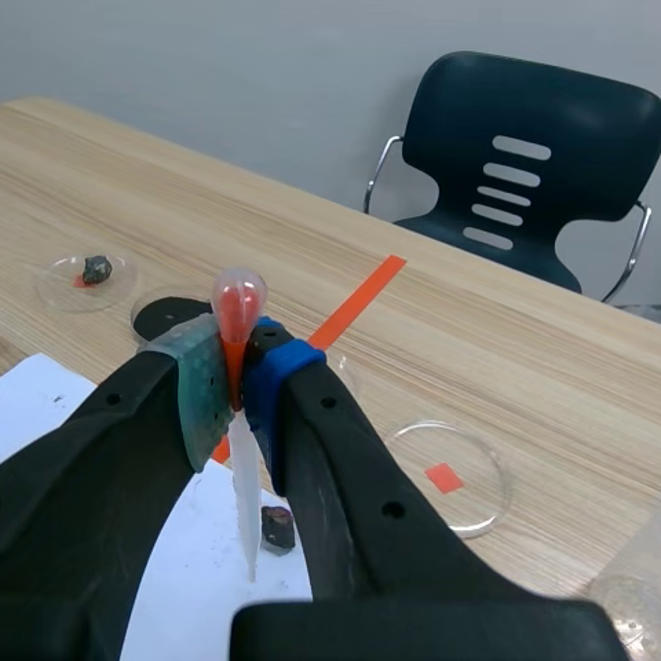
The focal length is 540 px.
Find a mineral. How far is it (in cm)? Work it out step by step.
Pixel: (277, 526)
Endpoints: (278, 507), (278, 552)
Size in pixels = 552 − 507 = 45 px
True size ≈ 2.7 cm
Depth = focal length × true size / size in pixels = 540 × 2.7 / 45 = 32.4 cm
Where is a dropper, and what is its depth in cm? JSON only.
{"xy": [248, 511], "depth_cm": 14.7}
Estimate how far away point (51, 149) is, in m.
0.727
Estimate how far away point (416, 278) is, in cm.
56.1
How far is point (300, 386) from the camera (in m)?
0.092
